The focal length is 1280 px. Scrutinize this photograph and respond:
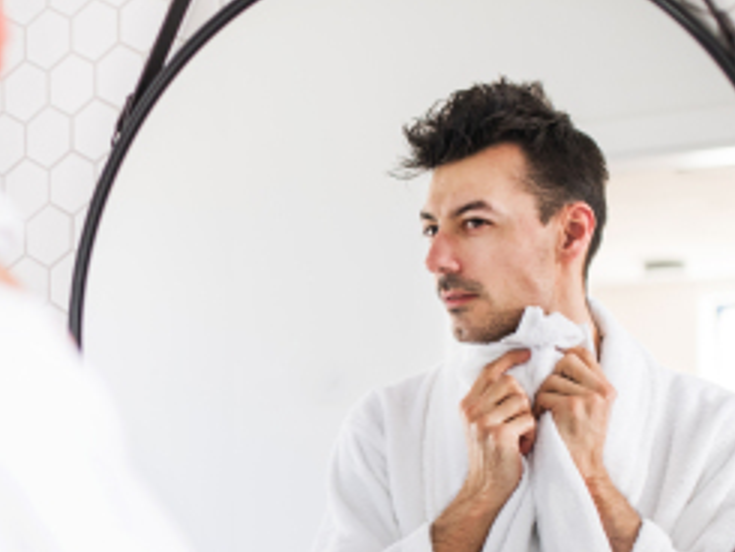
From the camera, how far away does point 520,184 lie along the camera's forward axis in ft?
3.80

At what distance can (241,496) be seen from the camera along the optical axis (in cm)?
120

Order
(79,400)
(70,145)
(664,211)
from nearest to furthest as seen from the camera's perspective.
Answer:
(79,400) < (664,211) < (70,145)

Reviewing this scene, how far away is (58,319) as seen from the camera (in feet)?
4.32

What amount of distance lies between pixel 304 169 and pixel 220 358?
0.19 m

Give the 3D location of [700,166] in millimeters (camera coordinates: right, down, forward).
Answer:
(262, -85, 1097)

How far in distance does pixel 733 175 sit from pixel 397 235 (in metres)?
0.28

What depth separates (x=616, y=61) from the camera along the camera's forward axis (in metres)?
1.14

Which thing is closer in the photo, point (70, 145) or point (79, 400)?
point (79, 400)

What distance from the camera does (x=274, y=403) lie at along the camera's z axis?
1.20 m

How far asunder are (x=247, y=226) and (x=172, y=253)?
0.08 meters

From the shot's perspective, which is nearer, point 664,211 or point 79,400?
point 79,400

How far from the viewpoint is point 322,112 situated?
1224mm

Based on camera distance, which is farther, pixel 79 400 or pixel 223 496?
pixel 223 496

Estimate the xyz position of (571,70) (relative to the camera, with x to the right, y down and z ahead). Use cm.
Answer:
(17, -17, 114)

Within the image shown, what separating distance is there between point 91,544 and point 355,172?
76cm

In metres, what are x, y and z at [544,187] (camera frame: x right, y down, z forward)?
(0.15, -0.07, 1.15)

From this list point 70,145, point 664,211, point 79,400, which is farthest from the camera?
point 70,145

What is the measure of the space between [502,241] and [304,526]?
311 millimetres

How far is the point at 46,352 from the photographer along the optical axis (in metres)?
0.50

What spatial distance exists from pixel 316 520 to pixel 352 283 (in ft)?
0.72

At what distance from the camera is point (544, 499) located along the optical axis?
1.09 meters

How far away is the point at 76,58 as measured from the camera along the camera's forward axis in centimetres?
136
